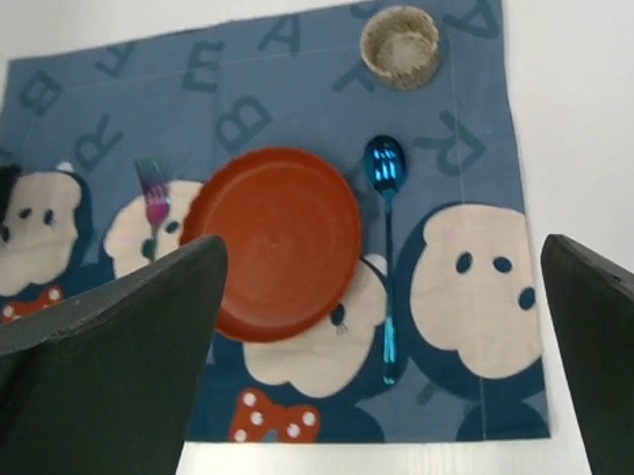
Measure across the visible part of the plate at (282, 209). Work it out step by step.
True span ≈ 17.3 cm
Edge pixels: (241, 157), (313, 325)
Apparent span = √((313 − 241)² + (325 − 157)²) = 183 px
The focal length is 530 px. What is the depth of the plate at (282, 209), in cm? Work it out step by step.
Distance from the camera = focal length × true span ÷ apparent span = 530 × 17.3 ÷ 183 = 50.1 cm
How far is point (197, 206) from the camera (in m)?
0.501
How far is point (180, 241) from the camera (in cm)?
48.3
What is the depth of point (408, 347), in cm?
43.1
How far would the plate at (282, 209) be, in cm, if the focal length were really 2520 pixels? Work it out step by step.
Distance from the camera = focal length × true span ÷ apparent span = 2520 × 17.3 ÷ 183 = 238.2 cm
